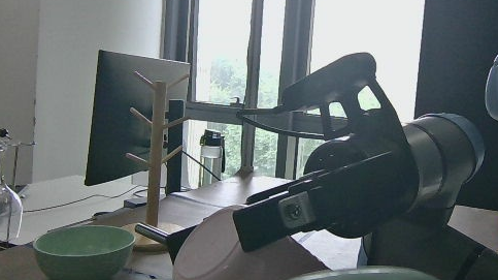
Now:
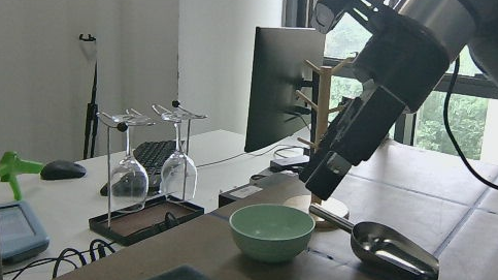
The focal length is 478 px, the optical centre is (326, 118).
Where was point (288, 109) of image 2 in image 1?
[140, 141]
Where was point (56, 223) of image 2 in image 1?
out of view
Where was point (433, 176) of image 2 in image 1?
hidden
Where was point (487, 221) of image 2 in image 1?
hidden
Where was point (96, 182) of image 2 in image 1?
out of view
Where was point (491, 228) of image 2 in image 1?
hidden
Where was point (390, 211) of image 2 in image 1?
hidden
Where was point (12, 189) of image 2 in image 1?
out of view
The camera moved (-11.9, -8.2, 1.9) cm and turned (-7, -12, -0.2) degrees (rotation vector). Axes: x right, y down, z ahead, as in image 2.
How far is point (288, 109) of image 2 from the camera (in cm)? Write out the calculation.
Same point in image 1: (140, 141)
Lens distortion: small
Without the rotation = (140, 141) rotated by (7, 12, 0.2) degrees = (248, 82)
Disparity in x = 248 - 288 = -40 px
Pixels from centre = 248 - 326 = -78 px
Depth = (focal length × move right - pixels from centre × move ahead) / disparity = (478 × (-11.9) - (-78) × 1.9) / (-40) = (-5688.2 - (-148.2)) / (-40) = -5540 / (-40) = 138.5 cm
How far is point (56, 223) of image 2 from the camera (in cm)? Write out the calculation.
Same point in image 1: out of view, so can't triangulate
Depth by eye ≈ 96.7 cm
